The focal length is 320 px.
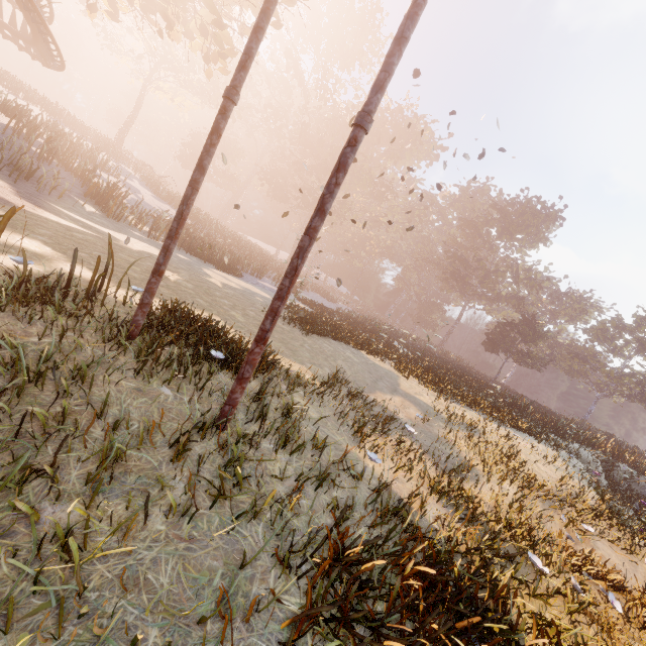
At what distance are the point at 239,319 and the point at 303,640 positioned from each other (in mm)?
8290

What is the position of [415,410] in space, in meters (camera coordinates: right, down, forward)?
(3.07, 2.91, 10.75)

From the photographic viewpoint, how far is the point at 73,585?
193 centimetres

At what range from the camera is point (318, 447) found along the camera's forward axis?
454 centimetres

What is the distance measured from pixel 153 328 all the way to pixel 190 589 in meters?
3.76

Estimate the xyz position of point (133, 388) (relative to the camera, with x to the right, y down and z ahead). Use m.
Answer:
(-2.18, 0.75, 3.73)

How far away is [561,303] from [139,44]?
7223 centimetres

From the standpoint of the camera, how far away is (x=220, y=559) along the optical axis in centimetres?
245

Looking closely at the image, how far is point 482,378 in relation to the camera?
3656cm

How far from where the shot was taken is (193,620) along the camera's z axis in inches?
79.8

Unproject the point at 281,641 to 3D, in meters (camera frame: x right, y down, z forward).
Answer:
(-0.28, 2.10, 2.13)

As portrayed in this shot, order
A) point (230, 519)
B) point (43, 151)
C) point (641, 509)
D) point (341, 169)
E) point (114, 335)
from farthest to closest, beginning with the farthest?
point (43, 151) → point (641, 509) → point (114, 335) → point (341, 169) → point (230, 519)

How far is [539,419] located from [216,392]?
23.1m

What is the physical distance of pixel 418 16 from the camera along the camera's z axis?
3320 mm

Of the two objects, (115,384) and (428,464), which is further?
(428,464)

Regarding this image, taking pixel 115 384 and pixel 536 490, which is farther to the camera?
pixel 536 490

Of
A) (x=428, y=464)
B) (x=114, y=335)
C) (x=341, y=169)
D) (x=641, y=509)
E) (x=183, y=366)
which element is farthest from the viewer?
(x=641, y=509)

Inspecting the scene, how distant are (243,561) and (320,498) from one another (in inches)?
52.9

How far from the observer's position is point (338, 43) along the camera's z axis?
158 feet

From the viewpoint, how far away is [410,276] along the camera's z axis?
77.3m

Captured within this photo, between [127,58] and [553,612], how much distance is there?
5679 cm

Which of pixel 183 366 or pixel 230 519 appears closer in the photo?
pixel 230 519

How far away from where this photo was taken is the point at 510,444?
11047 millimetres
